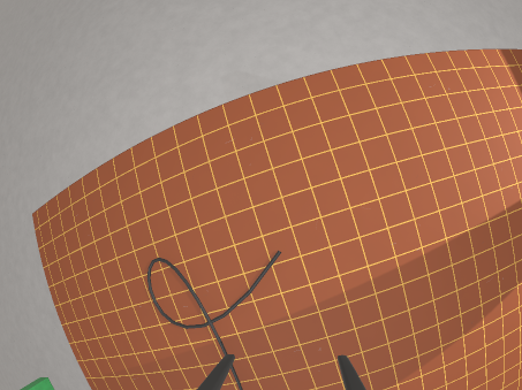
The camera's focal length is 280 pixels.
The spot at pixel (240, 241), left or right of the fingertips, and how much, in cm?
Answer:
Close to 6.1 cm to the left.
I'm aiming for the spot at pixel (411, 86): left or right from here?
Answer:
Right!
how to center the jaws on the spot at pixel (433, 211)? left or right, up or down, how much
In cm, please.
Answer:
Move the gripper 16.6 cm to the right and 9.5 cm up.
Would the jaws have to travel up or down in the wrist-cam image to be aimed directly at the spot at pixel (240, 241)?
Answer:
Up, in the camera frame.
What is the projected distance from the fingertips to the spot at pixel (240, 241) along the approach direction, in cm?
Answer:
16.4 cm forward.
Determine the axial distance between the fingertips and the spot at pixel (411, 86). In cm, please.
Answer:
About 15.2 cm along the axis.
